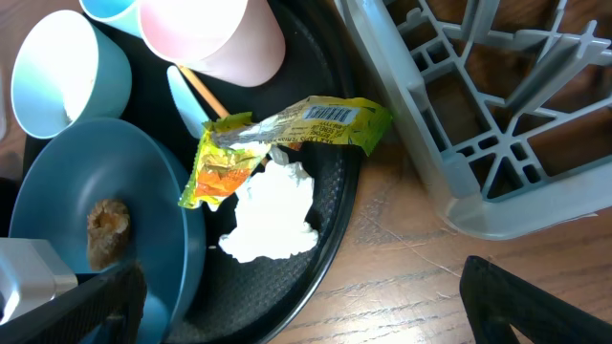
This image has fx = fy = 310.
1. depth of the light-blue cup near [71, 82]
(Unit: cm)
32.2 cm.
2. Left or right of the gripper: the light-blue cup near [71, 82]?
Left.
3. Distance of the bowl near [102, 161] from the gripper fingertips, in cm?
27.2 cm.
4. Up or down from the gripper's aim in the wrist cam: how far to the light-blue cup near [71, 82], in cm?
2.1 cm up.
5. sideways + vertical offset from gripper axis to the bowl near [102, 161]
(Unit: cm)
18.8 cm left and 4.1 cm down.
